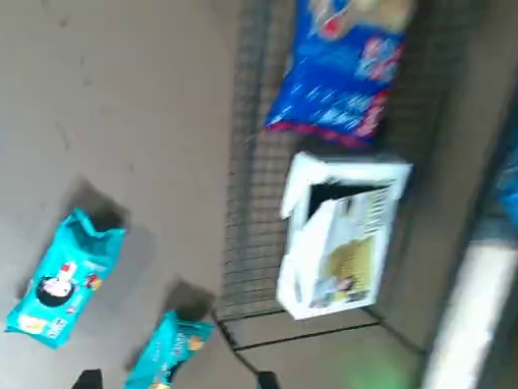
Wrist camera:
breadth of the crinkly teal-blue snack packet at [82, 255] (centimeters): 5
the crinkly teal-blue snack packet at [82, 255] len (centimeters): 11
the crinkly teal-blue snack packet at [82, 255] depth from viewpoint (centimeters): 32
